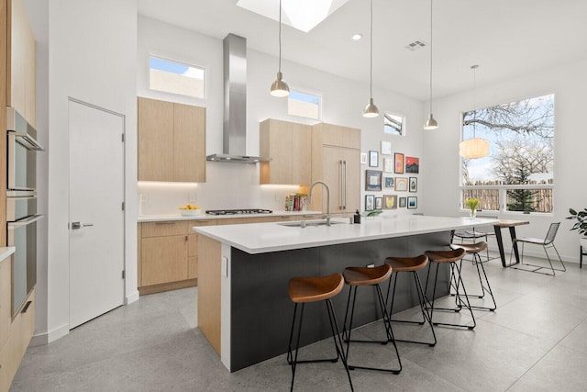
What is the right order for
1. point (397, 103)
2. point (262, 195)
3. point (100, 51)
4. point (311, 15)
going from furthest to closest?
point (397, 103) → point (262, 195) → point (311, 15) → point (100, 51)

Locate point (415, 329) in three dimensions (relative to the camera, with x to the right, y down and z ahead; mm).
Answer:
(1093, 1187, 2703)

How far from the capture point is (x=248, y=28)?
4.41m

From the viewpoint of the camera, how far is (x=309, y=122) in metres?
5.81

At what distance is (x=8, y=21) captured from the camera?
6.07 ft

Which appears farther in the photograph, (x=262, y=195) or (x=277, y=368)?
(x=262, y=195)

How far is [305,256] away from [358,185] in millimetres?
3651

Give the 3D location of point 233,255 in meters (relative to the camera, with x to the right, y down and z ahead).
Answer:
(-0.40, 0.40, 2.03)

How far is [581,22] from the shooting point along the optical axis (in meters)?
4.22

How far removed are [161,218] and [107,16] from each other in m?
2.22

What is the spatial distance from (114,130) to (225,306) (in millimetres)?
2276

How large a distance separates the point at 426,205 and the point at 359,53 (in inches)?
172

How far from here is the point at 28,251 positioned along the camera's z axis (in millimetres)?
2219

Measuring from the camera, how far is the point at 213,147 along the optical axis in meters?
4.68

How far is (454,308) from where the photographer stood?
10.5 ft

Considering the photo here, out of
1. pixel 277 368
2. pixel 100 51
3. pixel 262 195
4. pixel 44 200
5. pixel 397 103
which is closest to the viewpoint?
pixel 277 368

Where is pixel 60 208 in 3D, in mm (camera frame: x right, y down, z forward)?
(-2012, 111, 2611)

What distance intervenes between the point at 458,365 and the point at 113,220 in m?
3.34

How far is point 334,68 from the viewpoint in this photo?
5.84 m

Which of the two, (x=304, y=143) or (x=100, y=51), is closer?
(x=100, y=51)

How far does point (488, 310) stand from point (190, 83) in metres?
4.83

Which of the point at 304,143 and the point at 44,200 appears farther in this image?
the point at 304,143

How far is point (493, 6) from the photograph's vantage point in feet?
12.8
